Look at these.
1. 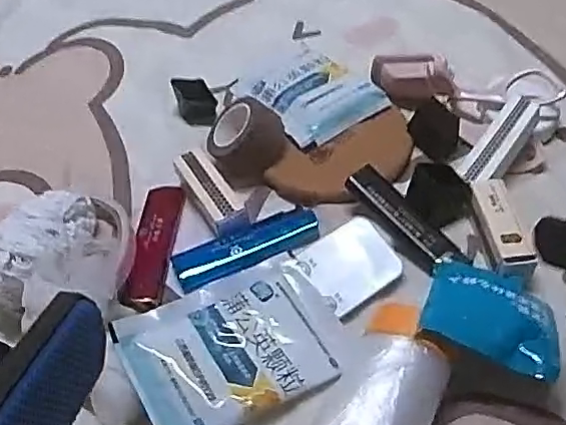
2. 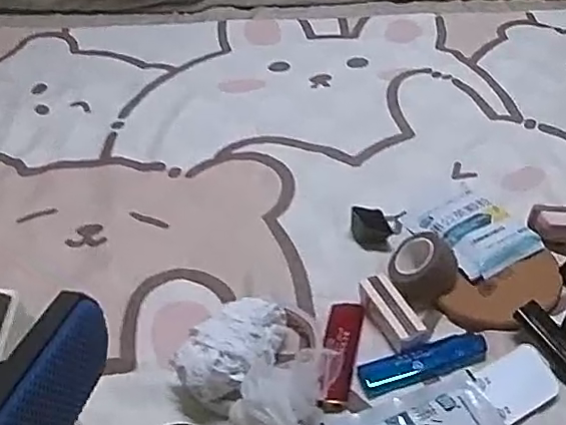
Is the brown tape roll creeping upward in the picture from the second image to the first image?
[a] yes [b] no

a

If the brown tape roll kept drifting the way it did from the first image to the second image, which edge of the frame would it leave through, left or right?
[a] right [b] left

a

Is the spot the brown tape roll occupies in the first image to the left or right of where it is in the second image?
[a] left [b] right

a

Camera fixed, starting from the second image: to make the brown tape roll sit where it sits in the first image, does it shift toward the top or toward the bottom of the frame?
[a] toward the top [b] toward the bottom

a

